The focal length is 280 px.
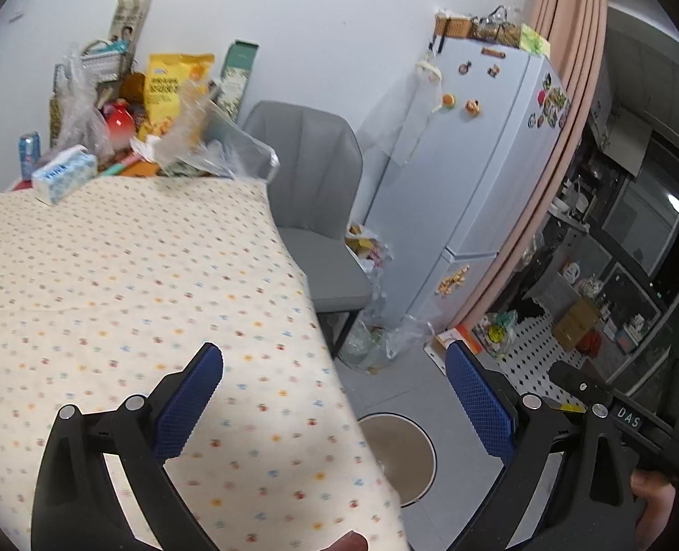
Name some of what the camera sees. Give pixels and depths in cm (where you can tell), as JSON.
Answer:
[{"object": "dotted cloth", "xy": [128, 293], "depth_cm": 25.7}, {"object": "can", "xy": [29, 152]}, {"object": "bin", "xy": [401, 453], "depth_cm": 62.6}, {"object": "tissue pack", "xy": [64, 173]}]

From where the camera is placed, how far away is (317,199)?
1.039 m

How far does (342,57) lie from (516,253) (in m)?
1.181

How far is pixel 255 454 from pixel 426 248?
3.443ft

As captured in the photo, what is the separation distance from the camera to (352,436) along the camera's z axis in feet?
0.759

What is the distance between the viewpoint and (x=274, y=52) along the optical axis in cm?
72.6

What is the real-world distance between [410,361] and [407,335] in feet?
1.012

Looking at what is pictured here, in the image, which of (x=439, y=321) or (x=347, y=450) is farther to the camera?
(x=439, y=321)

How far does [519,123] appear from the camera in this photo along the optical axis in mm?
687

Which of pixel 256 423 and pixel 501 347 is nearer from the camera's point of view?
pixel 256 423

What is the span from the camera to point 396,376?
1.216 meters

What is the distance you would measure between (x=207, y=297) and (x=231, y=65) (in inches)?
31.38

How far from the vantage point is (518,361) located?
1.552m

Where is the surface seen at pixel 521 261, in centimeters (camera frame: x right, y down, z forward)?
(102.2, -7.2, 132.9)

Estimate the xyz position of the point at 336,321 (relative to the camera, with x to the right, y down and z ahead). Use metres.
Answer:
(-0.010, 0.194, 1.168)

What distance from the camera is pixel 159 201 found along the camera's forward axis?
413 millimetres

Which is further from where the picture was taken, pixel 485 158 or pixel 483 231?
pixel 483 231

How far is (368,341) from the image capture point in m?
1.090
